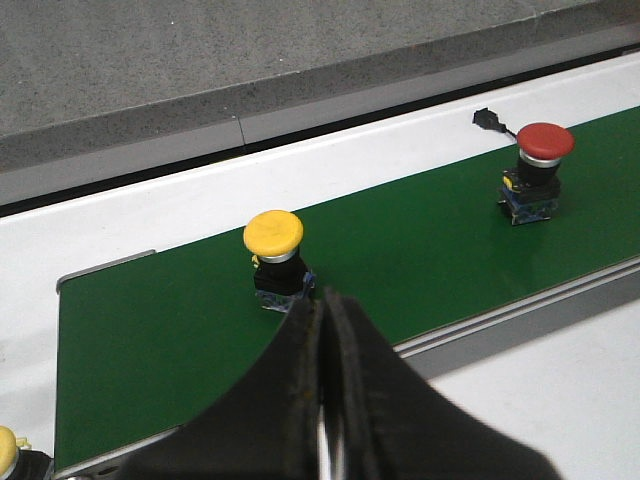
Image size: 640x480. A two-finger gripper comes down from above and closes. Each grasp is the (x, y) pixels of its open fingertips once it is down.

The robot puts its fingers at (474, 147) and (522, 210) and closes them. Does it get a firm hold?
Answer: No

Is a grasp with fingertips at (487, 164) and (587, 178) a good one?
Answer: Yes

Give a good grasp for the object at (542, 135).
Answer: [[494, 161], [579, 179]]

